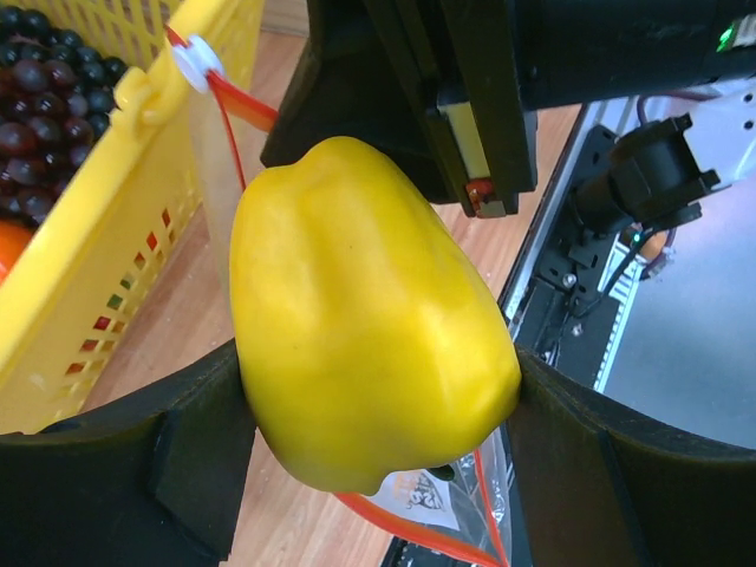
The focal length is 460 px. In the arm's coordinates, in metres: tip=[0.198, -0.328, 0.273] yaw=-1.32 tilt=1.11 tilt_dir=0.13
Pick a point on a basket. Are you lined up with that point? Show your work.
Basket: at (77, 298)
Where the gripper would land if lowered straight down: (383, 345)
Gap right in the picture ≈ -0.129 m
Gap up in the picture ≈ 0.025 m
Picture right, in the arm's axes = (cos(yaw), sin(yaw)) = (cos(-1.32), sin(-1.32)) = (0.248, -0.969)
Picture up, in the arm's axes = (-sin(yaw), cos(yaw)) = (0.969, 0.248)
Move = gap right × picture right + gap up × picture up = -0.129 × (0.248, -0.969) + 0.025 × (0.969, 0.248) = (-0.008, 0.131) m
Goal = tip + move = (0.198, -0.328) + (-0.008, 0.131) = (0.190, -0.197) m
Length of the move = √((-0.008)² + 0.131²) = 0.131 m
Lined up (within 0.02 m)? 0.131 ≥ 0.02, so no
